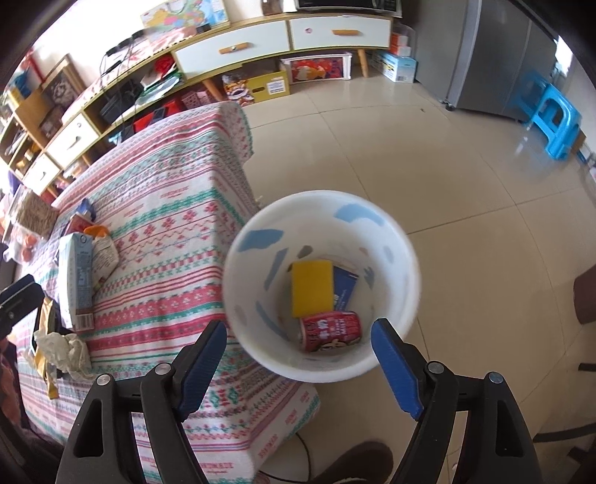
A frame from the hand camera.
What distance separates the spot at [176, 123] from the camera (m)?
The depth is 0.32 m.
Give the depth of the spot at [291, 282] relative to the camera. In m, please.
It's 0.36 m away.
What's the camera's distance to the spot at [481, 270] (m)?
The camera is 0.48 m from the spot at [481, 270].
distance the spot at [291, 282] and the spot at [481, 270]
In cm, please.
Close to 52 cm.
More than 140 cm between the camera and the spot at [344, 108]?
No
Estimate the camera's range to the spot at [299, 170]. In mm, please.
It's roughly 645 mm from the lens.
